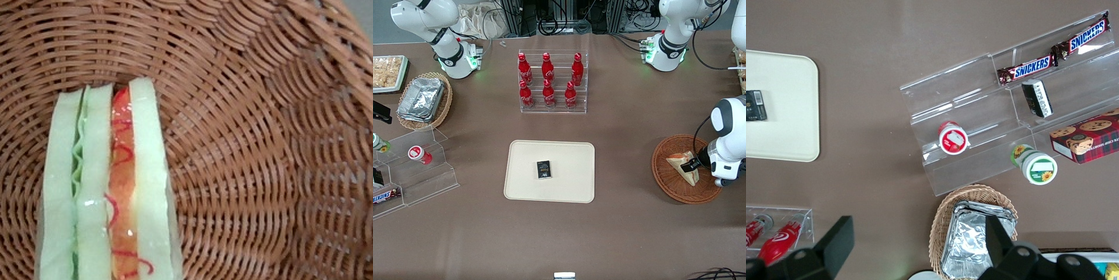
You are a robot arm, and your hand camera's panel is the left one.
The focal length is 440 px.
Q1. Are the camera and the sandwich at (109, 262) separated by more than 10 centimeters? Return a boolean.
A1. true

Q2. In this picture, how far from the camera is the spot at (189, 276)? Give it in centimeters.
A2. I'd estimate 24.1 centimeters.

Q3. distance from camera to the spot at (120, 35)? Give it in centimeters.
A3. The depth is 21.4 centimeters.

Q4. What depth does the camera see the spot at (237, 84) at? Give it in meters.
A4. Close to 0.225 meters.

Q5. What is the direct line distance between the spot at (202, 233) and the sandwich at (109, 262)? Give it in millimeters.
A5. About 87 millimeters, straight-line.

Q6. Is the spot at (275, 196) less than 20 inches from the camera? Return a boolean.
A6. true

